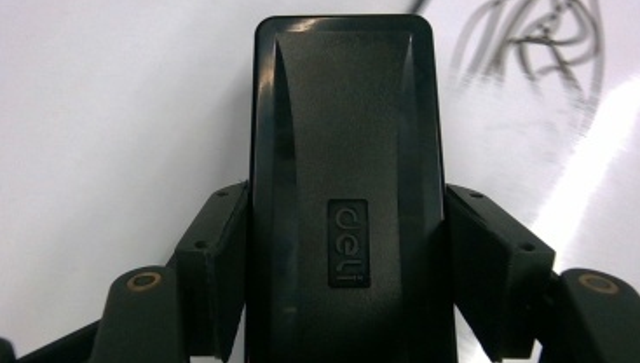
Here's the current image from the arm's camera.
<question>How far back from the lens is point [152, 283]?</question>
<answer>Around 2.5 inches.</answer>
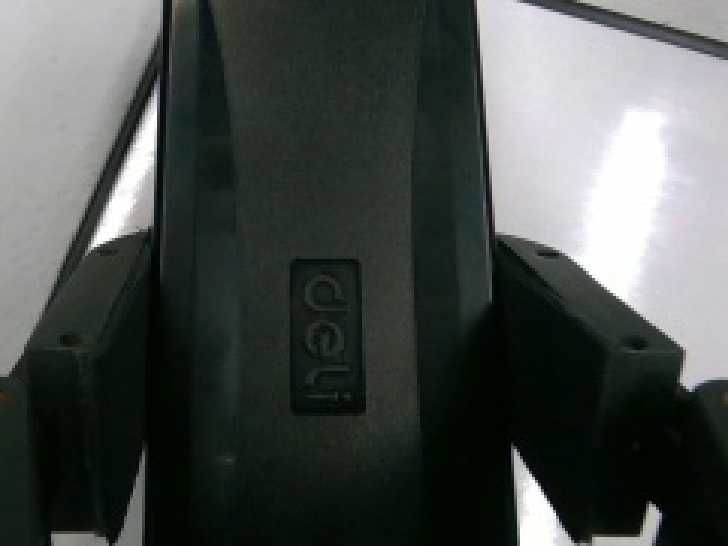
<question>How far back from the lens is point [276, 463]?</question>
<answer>Around 3.1 inches.</answer>
